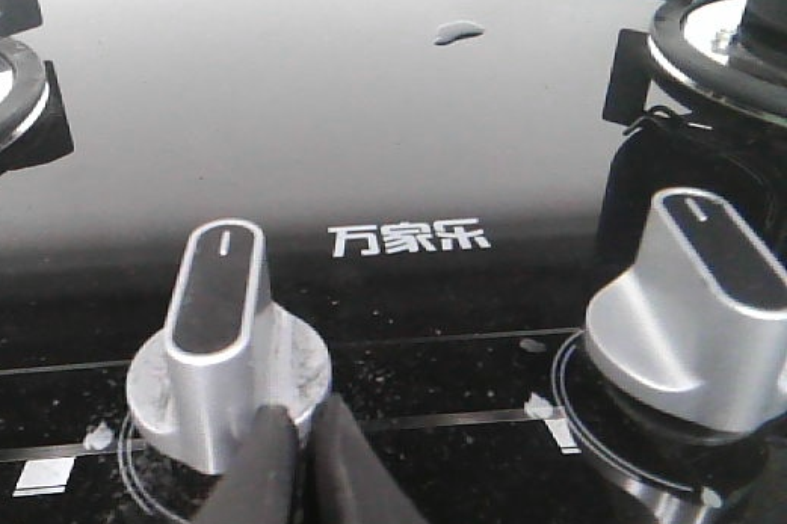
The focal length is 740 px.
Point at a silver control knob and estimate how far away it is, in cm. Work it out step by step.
Pixel: (688, 329)
Edge pixels: (657, 408), (759, 238)
Size in pixels = sqrt((759 - 657)**2 + (408 - 238)**2) = 198 px
True size ~ 3.9 cm
Distance = focal length * true size / size in pixels = 740 * 3.9 / 198 = 14.6 cm
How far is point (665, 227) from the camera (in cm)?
15.6
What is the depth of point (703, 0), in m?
0.36
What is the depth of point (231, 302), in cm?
14.0
